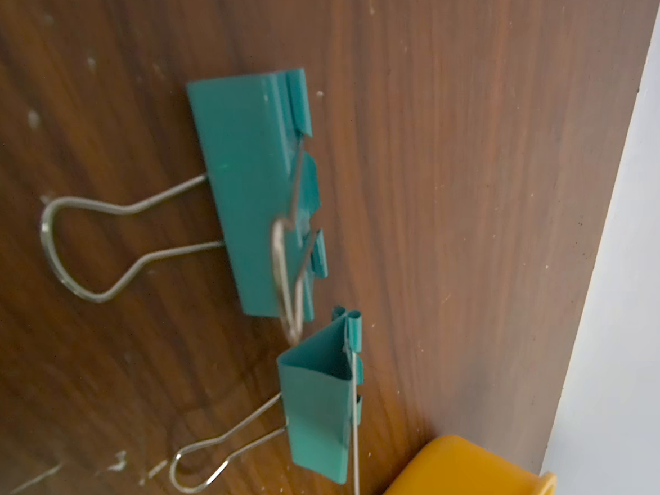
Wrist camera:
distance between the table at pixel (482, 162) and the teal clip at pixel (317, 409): 13.8 cm
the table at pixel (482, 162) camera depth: 18.5 cm
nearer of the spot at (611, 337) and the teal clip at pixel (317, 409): the teal clip at pixel (317, 409)
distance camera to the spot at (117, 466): 9.1 cm
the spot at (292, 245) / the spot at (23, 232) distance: 5.0 cm
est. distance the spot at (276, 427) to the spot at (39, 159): 9.7 cm
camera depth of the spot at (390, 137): 13.4 cm
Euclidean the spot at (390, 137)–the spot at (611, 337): 50.1 cm
